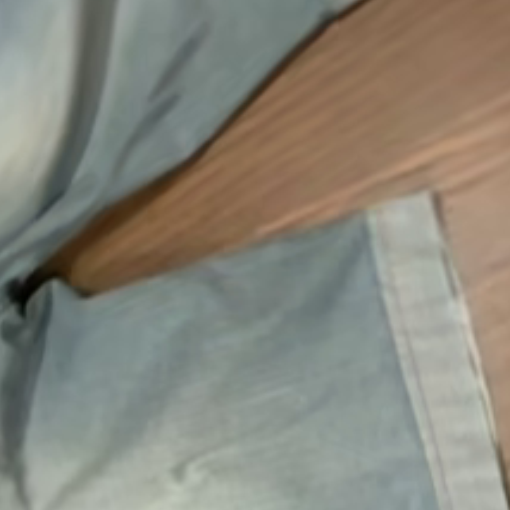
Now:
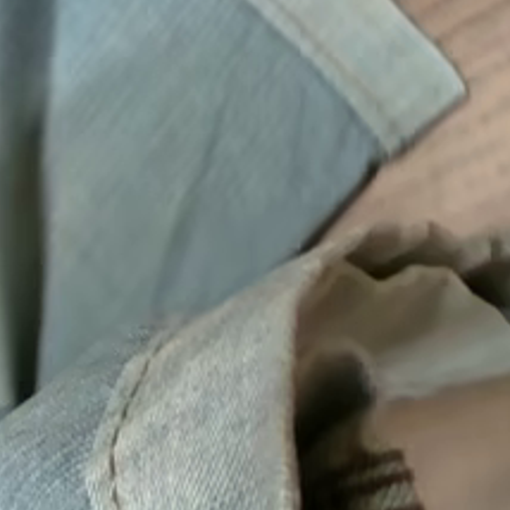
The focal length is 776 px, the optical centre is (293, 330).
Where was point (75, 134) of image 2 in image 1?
[112, 109]
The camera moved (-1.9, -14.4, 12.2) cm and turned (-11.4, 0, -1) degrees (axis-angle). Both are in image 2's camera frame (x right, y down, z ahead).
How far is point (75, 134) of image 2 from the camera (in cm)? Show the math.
Same point in image 1: (112, 109)
Lens distortion: small
Corrected for the turn = (112, 109) rotated by (11.4, 0, 1) degrees = (103, -74)
Parallax in y = -74 - 134 = -208 px
Pixels from centre = -74 - 330 = -404 px
Depth = (focal length * move down - pixels from centre * move ahead) / parallax = (776 * (-14.4) - (-404) * 12.2) / (-208) = (-11174.4 - (-4928.8)) / (-208) = -6245.6 / (-208) = 30.0 cm
